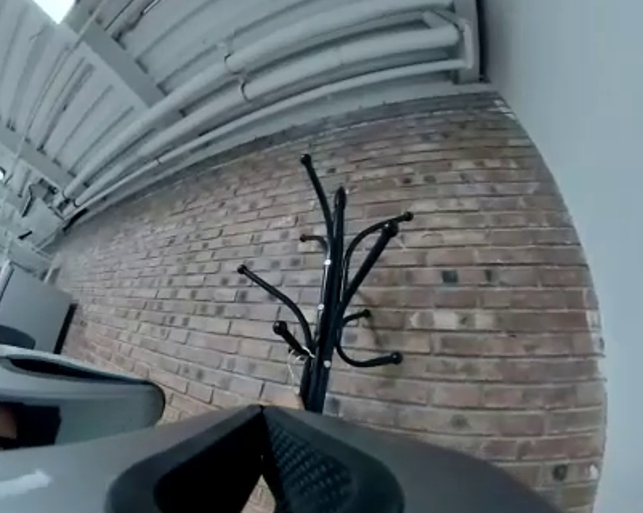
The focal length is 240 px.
Question: In the actual world, the spot at pixel (258, 321) is how far from the spot at pixel (68, 255)? [m]
Answer: 2.77 meters.

Question: What is the depth value of the spot at pixel (209, 143)? [m]
Answer: 1.35 meters.

Question: For this image, is the camera closer to the spot at pixel (106, 148) or not, when compared with the spot at pixel (186, 88)?
Answer: Nope.

